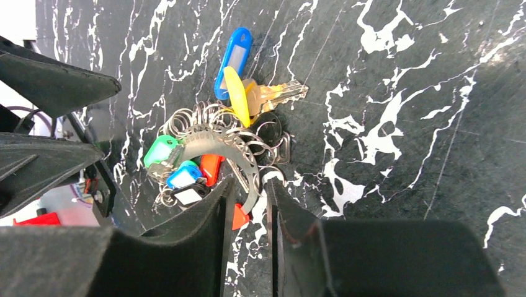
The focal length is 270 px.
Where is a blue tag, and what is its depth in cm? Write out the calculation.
Pixel: (240, 43)
Opposite edges: (222, 60), (244, 67)
Size in the image = sqrt((244 - 222)^2 + (67 - 60)^2) = 23 px
Actual size: about 1.6 cm
Distance from the camera = focal length * actual size / size in the image = 270 * 1.6 / 23 = 18.8 cm
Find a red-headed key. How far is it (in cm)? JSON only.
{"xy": [211, 160], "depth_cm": 22.4}
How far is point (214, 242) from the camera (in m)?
0.101
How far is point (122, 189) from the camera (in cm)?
36.7
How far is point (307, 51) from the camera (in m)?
0.157
